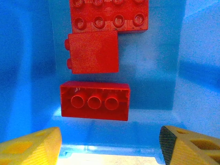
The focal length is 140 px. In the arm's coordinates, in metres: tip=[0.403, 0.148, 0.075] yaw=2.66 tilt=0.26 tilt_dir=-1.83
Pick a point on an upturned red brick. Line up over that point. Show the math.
Upturned red brick: pixel (95, 99)
Spot straight below the gripper: (112, 112)
Offset right in the image ~ -0.016 m
Offset up in the image ~ 0.012 m
Image right, in the arm's axes = (cos(yaw), sin(yaw)) = (cos(2.66), sin(2.66)) = (-0.886, 0.463)
Image up, in the arm's axes = (-sin(yaw), cos(yaw)) = (-0.463, -0.886)
Move = offset right * image right + offset up * image up = -0.016 * (-0.886, 0.463) + 0.012 * (-0.463, -0.886) = (0.009, -0.018) m
New position = tip + move = (0.403, 0.148) + (0.009, -0.018) = (0.412, 0.130) m
Length of the move = sqrt(0.009**2 + (-0.018)**2) = 0.02012 m
Lined up before moving (within 0.02 m)? 0.02012 >= 0.02, so no
